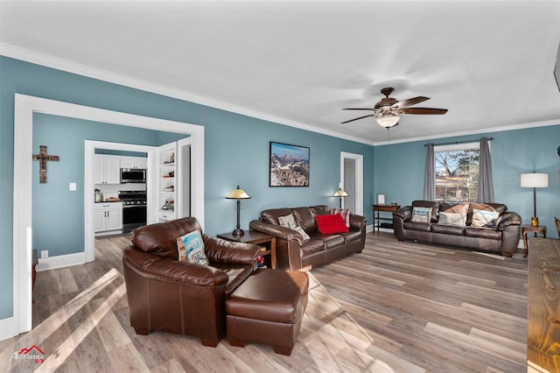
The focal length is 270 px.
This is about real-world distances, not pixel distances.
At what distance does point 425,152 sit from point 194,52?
6.10 meters

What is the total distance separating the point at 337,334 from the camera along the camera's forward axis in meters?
2.36

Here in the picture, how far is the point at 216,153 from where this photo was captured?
13.0 feet

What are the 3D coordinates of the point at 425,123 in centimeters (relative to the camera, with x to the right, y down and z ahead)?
(285, -122, 526)

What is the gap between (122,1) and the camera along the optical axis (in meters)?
1.80

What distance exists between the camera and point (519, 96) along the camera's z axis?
12.0ft

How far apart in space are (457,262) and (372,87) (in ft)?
10.9

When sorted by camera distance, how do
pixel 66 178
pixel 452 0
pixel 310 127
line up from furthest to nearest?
1. pixel 310 127
2. pixel 66 178
3. pixel 452 0

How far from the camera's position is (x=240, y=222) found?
14.0 feet

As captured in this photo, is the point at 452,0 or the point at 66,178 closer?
the point at 452,0

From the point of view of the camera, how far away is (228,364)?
6.49 ft

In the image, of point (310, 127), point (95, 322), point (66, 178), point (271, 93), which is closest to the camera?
point (95, 322)

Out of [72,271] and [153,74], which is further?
[72,271]

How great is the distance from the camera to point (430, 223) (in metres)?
5.75

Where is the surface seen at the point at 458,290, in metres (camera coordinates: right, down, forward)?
(2.21, 1.29, 3.34)

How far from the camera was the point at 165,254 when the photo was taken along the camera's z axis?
2.54 meters

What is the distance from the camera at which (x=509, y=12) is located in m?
1.88

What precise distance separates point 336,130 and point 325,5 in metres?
4.34

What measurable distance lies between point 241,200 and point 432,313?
2.90 m

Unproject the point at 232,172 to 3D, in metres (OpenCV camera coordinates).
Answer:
(-0.74, -0.23, 4.19)

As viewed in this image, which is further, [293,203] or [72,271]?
[293,203]

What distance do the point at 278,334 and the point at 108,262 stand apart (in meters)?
3.72

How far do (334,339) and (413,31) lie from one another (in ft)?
8.49
